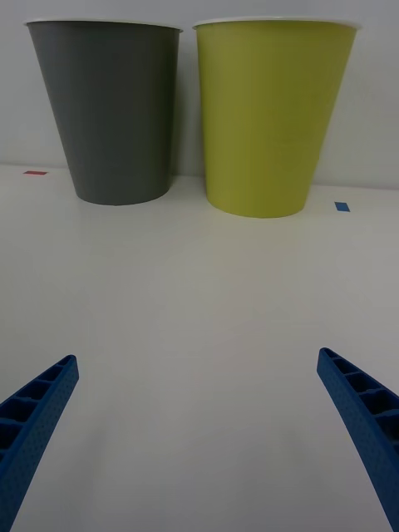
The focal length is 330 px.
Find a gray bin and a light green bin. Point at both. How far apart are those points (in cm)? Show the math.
Gray bin: pixel (112, 109), depth ≈ 41.8 cm
Light green bin: pixel (266, 117), depth ≈ 39.2 cm
Difference across the image ≈ 19.4 cm
Depth difference = 41.8 − 39.2 = 2.6 cm
Distance = √(difference across the image² + depth difference²) = √(19.4² + 2.6²) = 19.6 cm
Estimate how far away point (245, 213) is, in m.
0.471
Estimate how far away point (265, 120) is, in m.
0.393
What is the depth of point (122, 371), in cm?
23.9
